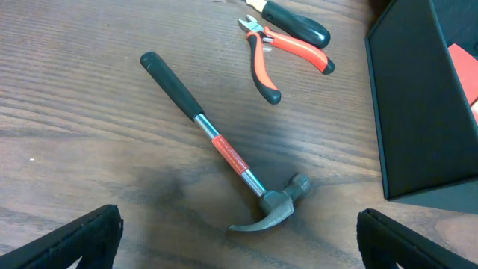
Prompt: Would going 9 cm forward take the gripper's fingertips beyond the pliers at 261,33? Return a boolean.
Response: False

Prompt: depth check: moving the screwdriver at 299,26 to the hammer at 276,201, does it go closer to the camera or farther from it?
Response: closer

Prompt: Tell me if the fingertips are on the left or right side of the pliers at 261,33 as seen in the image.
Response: left

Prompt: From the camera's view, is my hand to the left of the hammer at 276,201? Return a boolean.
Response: True

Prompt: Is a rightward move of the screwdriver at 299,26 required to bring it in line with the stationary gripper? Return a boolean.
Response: False

